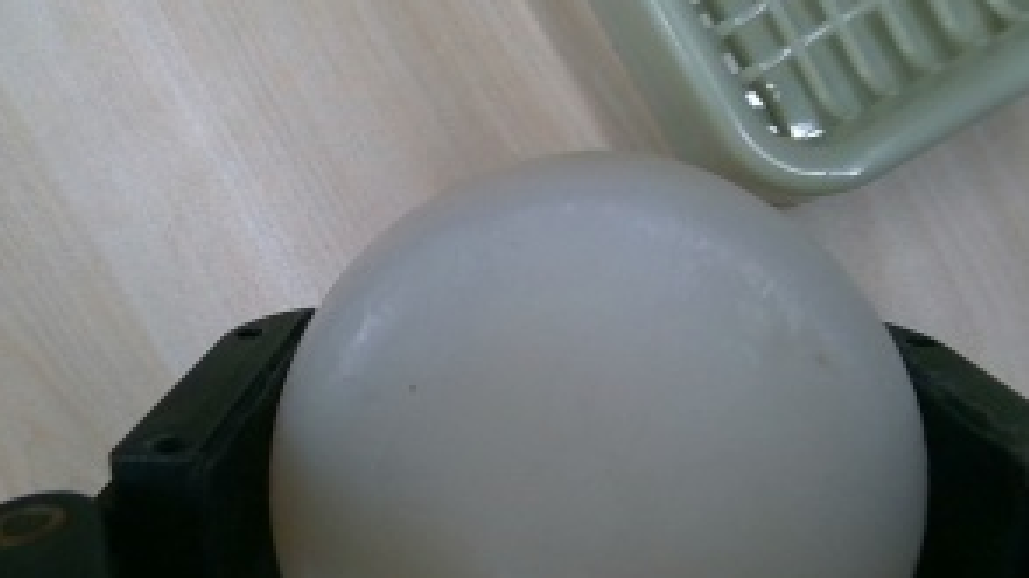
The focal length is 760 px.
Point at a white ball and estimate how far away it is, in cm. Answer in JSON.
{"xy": [596, 471], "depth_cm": 7.0}
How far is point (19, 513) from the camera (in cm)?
6.6
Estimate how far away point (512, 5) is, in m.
0.161
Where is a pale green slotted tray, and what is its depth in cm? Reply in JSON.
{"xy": [834, 12], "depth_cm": 14.3}
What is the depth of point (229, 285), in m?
0.170
